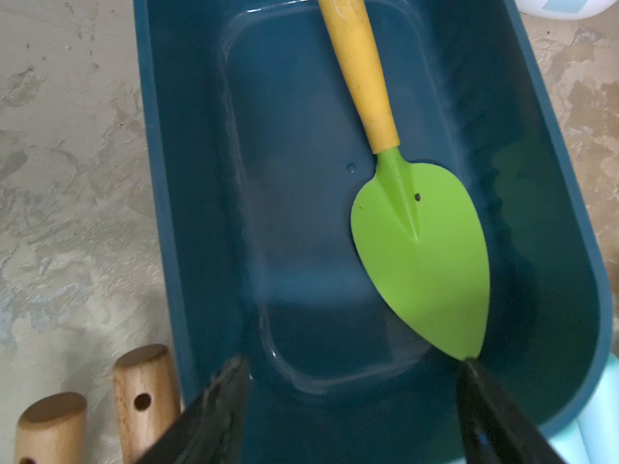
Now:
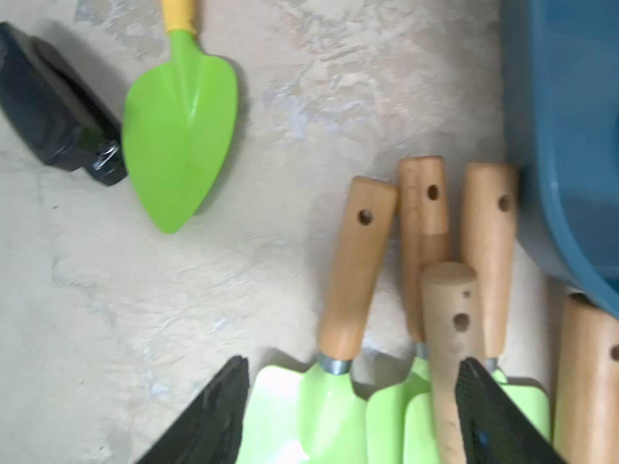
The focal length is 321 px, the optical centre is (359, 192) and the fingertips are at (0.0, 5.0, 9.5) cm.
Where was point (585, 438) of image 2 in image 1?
out of view
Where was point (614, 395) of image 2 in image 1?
out of view
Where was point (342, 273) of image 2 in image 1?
out of view
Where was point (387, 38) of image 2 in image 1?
[103, 207]
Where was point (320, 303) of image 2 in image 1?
out of view
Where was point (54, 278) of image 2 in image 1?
out of view
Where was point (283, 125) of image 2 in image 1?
out of view
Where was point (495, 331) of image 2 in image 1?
out of view
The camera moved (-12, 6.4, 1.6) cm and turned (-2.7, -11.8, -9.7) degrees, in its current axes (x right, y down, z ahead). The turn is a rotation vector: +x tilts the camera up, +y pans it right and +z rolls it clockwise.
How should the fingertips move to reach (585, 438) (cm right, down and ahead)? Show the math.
Same point in image 1: out of view, so can't triangulate
Depth by eye ≈ 13.2 cm
Right of the camera ≈ 9.3 cm
Down from the camera ≈ 9.5 cm
From the fingertips = (right, down, depth) - fingertips = (9.3, 9.5, 13.2) - (0.0, 5.0, 9.5) = (9.3, 4.5, 3.7) cm
Between the fingers? no
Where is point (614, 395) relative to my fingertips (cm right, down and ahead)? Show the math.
Same point in image 1: out of view, so can't triangulate
Depth by eye ≈ 13.1 cm
Right of the camera ≈ 10.5 cm
Down from the camera ≈ 7.8 cm
From the fingertips = (right, down, depth) - fingertips = (10.5, 7.8, 13.1) - (0.0, 5.0, 9.5) = (10.5, 2.8, 3.6) cm
Between the fingers? no
